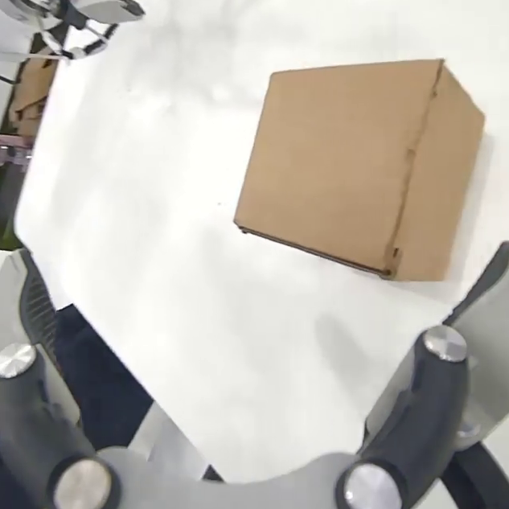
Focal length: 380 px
Operator: Can I get the width of the cardboard at 361,164? Reply in plain English.
Robot: Measured across, the cardboard at 361,164 comes to 4.0 inches.
